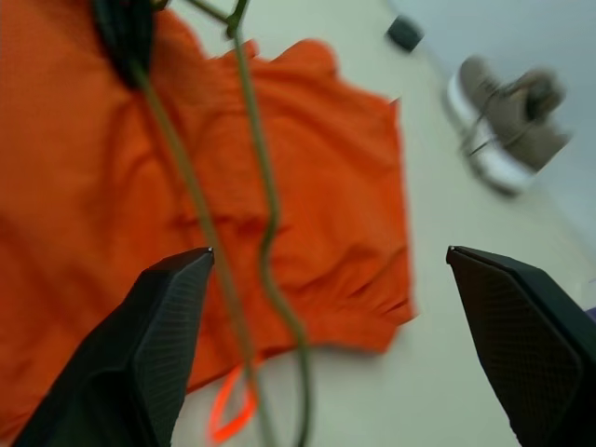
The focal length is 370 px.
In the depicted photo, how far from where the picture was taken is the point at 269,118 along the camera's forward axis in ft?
1.058

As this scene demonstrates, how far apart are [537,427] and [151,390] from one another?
0.070 metres

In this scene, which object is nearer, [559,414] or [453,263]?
[559,414]

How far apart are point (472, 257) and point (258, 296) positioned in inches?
5.96

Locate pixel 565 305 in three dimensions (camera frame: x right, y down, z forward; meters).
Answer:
(0.050, 0.015, 0.066)

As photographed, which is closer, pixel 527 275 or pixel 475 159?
pixel 527 275

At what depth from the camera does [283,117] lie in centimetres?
33.2

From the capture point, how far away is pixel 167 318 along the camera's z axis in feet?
0.229

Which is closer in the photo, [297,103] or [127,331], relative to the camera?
[127,331]

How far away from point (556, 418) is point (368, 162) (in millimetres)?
315

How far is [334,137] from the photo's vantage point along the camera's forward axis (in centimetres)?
34.7

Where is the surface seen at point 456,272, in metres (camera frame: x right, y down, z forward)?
(0.045, 0.013, 0.101)

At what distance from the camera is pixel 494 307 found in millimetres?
81

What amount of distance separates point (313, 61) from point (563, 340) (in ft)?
1.210

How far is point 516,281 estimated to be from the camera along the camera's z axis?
0.074 meters

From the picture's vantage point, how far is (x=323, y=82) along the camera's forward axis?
369 millimetres

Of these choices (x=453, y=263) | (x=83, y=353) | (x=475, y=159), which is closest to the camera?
(x=83, y=353)

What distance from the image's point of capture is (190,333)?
0.278 ft

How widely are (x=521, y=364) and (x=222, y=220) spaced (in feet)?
0.613

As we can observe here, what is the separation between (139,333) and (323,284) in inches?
7.82

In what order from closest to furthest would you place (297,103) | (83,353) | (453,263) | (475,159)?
(83,353), (453,263), (297,103), (475,159)

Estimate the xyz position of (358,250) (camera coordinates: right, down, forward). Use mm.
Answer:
(49, 21, 281)

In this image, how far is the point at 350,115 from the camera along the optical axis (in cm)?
38.7
